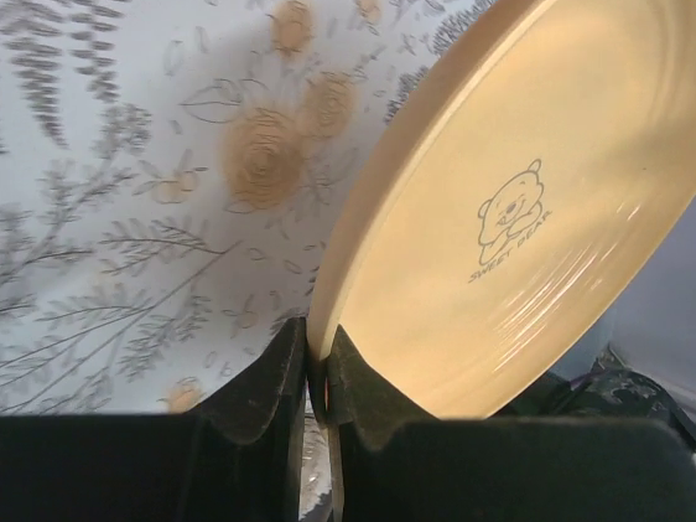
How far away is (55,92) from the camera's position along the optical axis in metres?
0.152

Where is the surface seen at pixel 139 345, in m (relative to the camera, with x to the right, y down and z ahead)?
(-0.088, 0.036, 0.200)

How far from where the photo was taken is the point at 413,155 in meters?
0.094

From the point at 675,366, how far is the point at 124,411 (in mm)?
694

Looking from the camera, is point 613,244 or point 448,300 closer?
point 448,300

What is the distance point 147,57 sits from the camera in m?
0.168

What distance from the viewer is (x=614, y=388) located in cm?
36.3

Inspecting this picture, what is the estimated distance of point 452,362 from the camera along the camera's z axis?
21.4 centimetres

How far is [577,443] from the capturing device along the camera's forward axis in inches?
1.32

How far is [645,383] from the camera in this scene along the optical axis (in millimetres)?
367

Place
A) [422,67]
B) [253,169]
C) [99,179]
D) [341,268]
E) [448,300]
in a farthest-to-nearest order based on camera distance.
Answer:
[422,67] → [253,169] → [448,300] → [99,179] → [341,268]

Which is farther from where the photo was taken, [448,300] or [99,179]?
[448,300]

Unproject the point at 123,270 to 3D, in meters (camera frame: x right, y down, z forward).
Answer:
(-0.088, 0.004, 0.185)

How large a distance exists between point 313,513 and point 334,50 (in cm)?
28.5

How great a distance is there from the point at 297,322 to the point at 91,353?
10.1cm

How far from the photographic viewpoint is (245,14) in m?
0.188

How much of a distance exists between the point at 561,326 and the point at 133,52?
219 millimetres

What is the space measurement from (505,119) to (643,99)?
0.245 ft

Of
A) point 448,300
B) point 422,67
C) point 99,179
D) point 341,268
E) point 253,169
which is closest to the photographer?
point 341,268

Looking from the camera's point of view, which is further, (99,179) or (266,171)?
(266,171)

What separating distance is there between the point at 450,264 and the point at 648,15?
0.094 metres

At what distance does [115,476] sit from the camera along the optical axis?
0.099 ft

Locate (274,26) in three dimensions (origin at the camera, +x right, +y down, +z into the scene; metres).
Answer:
(-0.030, -0.095, 0.198)
